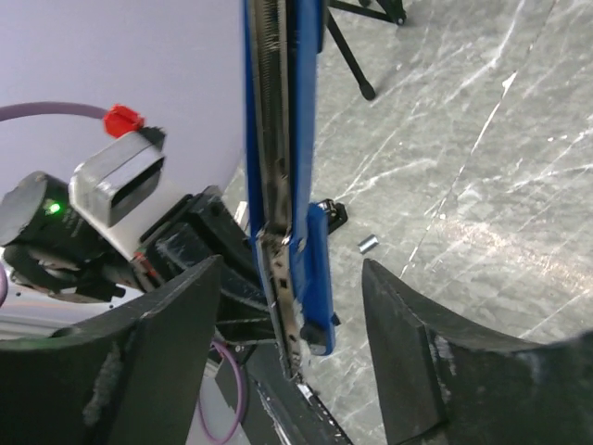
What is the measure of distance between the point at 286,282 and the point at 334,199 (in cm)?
36.1

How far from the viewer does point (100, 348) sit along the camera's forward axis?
63 millimetres

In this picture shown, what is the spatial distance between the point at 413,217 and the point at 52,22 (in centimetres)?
64.7

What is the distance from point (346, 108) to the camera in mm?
587

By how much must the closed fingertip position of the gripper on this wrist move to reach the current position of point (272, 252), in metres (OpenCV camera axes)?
(-0.009, -0.004, 0.019)

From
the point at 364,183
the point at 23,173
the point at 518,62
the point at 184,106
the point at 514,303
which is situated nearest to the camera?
the point at 514,303

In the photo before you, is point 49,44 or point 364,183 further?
point 49,44

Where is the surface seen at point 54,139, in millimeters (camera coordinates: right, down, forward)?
(-446, -145, 646)

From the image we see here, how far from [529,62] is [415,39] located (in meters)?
0.187

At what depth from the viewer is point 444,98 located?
44.7 centimetres

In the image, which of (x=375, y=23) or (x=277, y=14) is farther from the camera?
(x=375, y=23)

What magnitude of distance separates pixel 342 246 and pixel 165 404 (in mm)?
407

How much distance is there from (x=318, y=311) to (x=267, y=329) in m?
0.048

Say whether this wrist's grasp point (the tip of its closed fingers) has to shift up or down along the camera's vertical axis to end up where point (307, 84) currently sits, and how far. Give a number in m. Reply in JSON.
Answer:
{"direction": "up", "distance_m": 0.068}

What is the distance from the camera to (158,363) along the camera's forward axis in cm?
8.7

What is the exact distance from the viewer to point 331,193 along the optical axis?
54.2 centimetres

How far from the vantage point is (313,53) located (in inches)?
5.09

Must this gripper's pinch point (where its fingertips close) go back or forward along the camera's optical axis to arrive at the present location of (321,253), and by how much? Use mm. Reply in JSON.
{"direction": "forward", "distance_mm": 46}

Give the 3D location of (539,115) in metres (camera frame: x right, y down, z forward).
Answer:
(0.232, -0.103, 0.354)

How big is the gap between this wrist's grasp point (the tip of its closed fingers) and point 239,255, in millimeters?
101

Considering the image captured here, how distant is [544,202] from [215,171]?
65.5 centimetres

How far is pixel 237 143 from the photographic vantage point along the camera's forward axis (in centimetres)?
82.5

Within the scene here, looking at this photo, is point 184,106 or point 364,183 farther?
point 184,106

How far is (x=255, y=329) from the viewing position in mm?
260

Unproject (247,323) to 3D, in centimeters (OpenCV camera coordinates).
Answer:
(-3.9, 7.3, 25.8)

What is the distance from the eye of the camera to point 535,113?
358 mm

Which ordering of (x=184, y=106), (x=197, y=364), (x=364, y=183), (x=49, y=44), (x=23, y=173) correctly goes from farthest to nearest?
(x=184, y=106)
(x=23, y=173)
(x=49, y=44)
(x=364, y=183)
(x=197, y=364)
